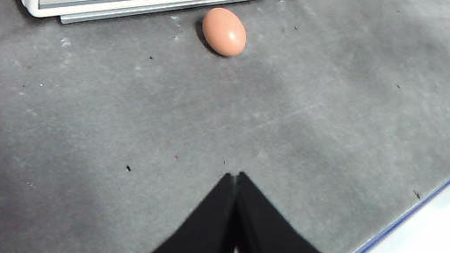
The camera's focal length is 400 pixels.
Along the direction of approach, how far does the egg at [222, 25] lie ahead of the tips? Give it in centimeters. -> 32.0 centimeters
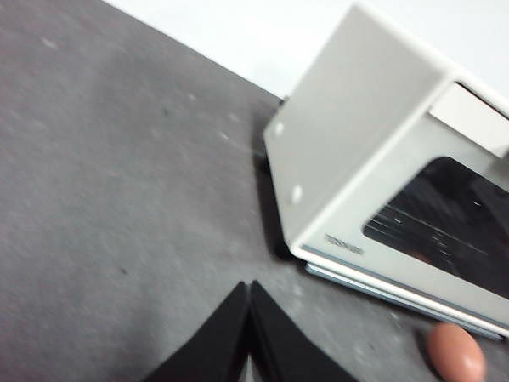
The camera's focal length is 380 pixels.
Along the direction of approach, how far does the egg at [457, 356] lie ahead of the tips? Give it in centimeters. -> 16.9 centimeters
